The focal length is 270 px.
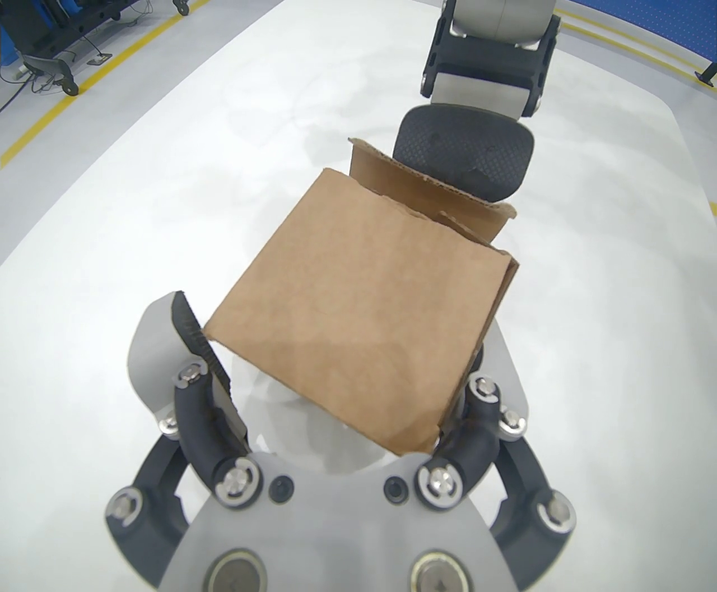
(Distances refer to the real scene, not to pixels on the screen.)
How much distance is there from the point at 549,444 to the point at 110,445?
0.25 metres

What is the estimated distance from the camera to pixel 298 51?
0.973 ft

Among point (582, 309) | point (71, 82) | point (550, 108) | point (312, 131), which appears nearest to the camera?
point (582, 309)

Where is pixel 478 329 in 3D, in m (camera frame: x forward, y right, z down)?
(0.094, 0.048, 0.010)

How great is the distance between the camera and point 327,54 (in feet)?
0.97

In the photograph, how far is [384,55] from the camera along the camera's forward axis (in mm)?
304

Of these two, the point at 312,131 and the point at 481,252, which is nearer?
the point at 481,252

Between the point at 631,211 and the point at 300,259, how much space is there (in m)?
0.34

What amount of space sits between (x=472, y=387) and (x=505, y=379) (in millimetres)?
14

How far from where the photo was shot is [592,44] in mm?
1689

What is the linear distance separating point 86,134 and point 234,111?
1462 mm

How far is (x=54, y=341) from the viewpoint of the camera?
0.510 feet

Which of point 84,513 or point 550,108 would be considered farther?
point 550,108

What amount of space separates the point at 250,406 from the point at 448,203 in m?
0.14

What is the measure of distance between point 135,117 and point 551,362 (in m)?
1.70

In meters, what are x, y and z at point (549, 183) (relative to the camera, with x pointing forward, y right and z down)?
(0.243, 0.196, -0.111)

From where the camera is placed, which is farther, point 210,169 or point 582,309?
point 210,169

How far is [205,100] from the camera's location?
0.25 meters

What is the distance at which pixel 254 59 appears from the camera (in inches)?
11.25

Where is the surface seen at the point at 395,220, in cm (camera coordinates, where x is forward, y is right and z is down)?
(10.8, 2.1, -3.2)

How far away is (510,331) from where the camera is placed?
0.18 metres

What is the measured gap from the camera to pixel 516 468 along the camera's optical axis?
7.2 centimetres

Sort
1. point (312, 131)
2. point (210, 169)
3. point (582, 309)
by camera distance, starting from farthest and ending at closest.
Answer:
point (312, 131)
point (210, 169)
point (582, 309)
